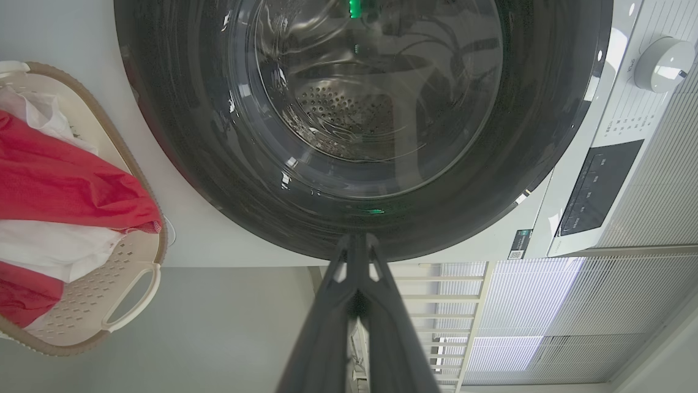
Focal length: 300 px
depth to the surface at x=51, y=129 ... 34.2 centimeters
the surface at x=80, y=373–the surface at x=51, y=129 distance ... 40.8 centimeters
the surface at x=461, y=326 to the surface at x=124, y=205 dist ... 198.1 centimeters
